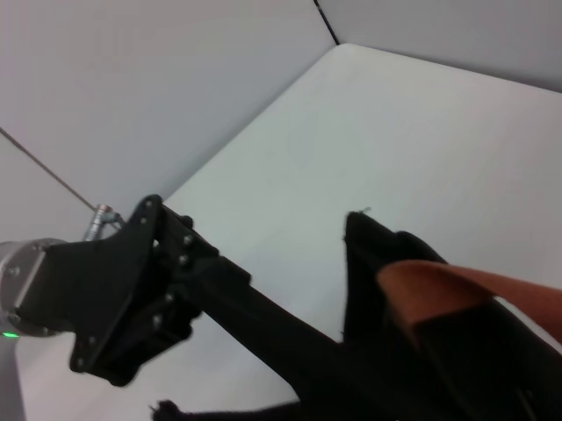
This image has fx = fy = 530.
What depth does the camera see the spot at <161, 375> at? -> 0.507 m
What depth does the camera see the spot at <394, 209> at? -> 0.487 m
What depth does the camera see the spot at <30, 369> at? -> 0.615 m
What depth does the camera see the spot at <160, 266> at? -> 0.200 m
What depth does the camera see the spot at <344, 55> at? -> 0.716 m
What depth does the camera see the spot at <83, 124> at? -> 0.640 m
